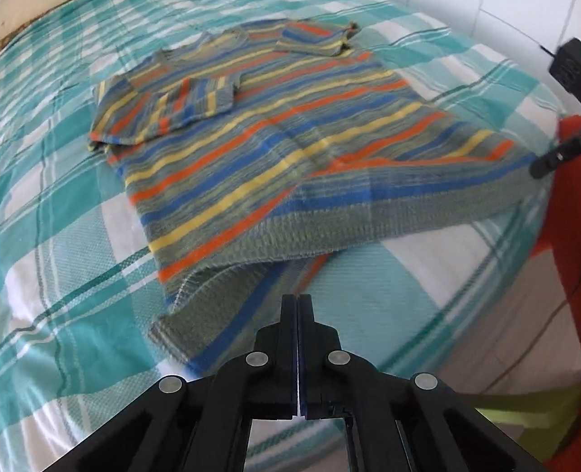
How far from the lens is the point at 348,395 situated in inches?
2.65

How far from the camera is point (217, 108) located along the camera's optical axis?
26.3 cm

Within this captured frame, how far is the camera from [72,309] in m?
0.169

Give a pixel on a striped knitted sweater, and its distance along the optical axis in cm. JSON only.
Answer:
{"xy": [279, 135], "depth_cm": 23.9}

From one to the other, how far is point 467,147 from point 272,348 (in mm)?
261

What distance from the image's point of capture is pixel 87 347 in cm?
15.4

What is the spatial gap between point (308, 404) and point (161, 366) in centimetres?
12.2

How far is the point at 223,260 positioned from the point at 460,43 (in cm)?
59.2

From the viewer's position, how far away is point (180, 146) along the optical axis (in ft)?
0.813

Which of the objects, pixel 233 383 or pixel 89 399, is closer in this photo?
pixel 233 383

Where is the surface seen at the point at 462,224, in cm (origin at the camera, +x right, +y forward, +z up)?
(13.5, 18.9, 0.8)

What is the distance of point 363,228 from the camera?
18.1 cm

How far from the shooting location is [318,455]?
0.130m

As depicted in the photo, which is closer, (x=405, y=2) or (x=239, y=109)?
(x=239, y=109)

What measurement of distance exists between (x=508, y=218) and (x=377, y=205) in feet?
0.446

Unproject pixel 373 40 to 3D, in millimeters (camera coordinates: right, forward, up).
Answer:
(138, 368, 327)

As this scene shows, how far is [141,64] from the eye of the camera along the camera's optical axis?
1.141 ft

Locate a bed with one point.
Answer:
[49,211]

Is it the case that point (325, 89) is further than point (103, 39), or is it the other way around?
point (103, 39)
